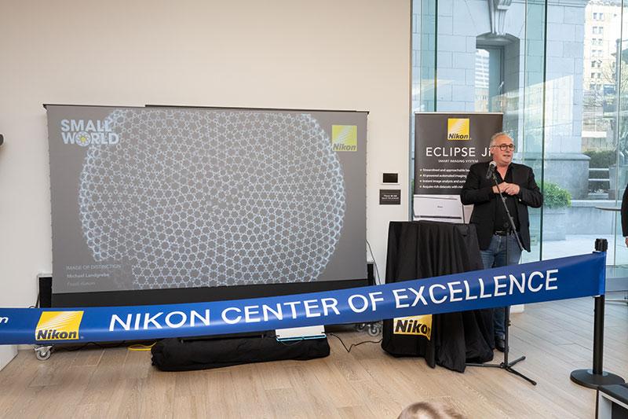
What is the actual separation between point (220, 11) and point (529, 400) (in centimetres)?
362

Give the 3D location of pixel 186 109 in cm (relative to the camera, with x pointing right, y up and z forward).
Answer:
(-100, 78, 404)

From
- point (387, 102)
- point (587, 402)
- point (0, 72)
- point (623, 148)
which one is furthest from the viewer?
point (623, 148)

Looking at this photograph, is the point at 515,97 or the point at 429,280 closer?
the point at 429,280

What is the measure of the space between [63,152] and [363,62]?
2.57 m

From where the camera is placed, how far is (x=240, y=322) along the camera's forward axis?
2.82 meters

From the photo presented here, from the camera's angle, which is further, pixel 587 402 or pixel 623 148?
pixel 623 148

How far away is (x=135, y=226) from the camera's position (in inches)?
156

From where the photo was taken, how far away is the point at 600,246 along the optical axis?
3090mm

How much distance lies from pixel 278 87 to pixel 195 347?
7.26 feet

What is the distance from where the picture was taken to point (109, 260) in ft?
12.9

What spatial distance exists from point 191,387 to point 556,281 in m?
2.29

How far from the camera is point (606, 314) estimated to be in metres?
4.89

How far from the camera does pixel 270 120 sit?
4184 millimetres

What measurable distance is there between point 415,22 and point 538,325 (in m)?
3.02

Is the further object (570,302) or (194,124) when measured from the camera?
(570,302)

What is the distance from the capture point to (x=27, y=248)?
3.99 m

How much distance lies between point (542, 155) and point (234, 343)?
3.64 meters

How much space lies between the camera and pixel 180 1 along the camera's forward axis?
13.7 ft

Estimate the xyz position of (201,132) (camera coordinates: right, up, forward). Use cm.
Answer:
(-89, 61, 406)

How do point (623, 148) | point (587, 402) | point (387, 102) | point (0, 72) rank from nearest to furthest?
point (587, 402)
point (0, 72)
point (387, 102)
point (623, 148)

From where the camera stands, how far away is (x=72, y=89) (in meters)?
4.03

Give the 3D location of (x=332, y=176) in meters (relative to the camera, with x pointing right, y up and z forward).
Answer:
(0.15, 0.28, 4.31)
